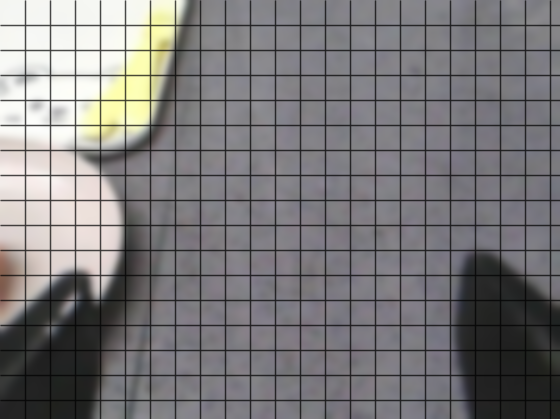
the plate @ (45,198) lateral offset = left 13.9cm
